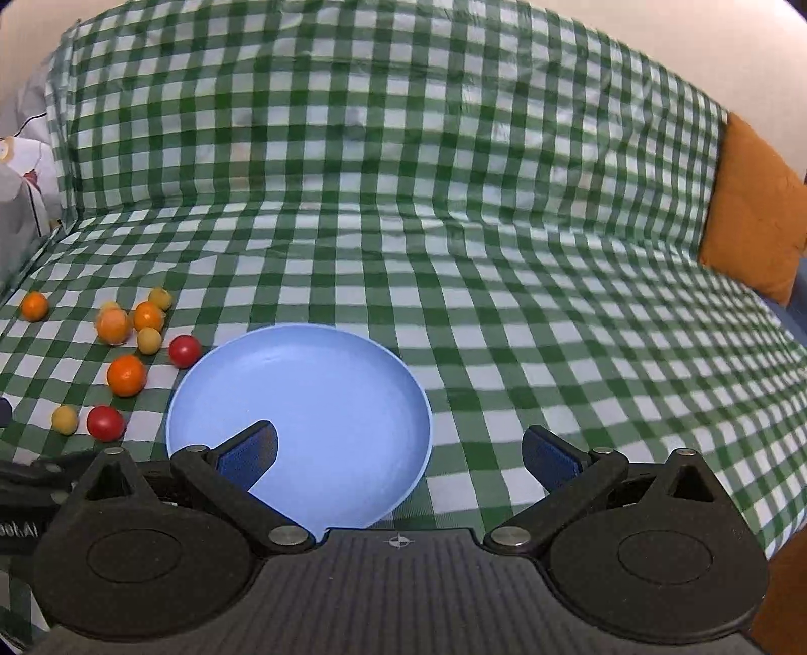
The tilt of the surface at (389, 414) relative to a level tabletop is 3°.
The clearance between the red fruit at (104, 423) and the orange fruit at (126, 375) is 1.0in.
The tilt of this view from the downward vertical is 50°.
